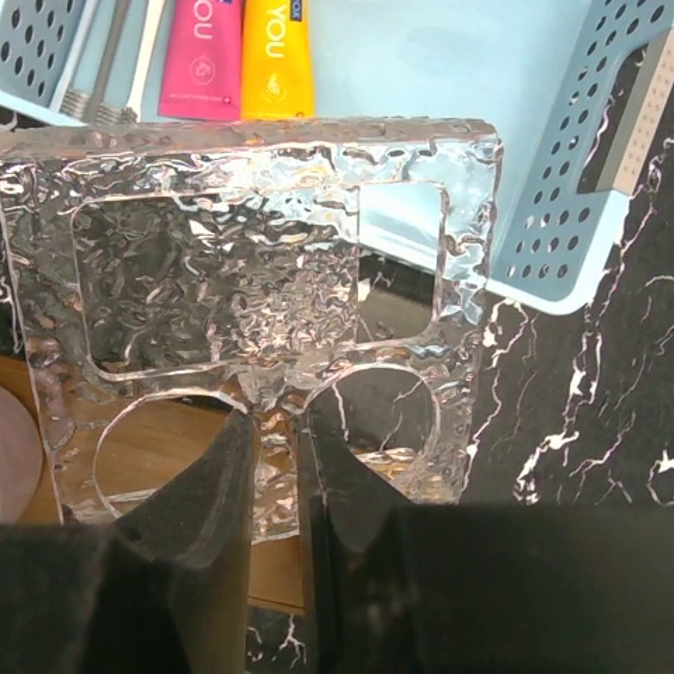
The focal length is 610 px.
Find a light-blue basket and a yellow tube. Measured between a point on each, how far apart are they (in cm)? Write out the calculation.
Light-blue basket: at (506, 62), depth: about 35.2 cm
Yellow tube: at (278, 80), depth: about 32.5 cm
Gap across the image: about 13.4 cm
Depth gap = 35.2 - 32.5 = 2.7 cm
Straight-line distance = sqrt(gap across the image^2 + depth gap^2) = sqrt(13.4^2 + 2.7^2) = 13.7 cm
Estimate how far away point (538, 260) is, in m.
0.322
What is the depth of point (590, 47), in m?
0.339
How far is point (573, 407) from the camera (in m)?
0.383
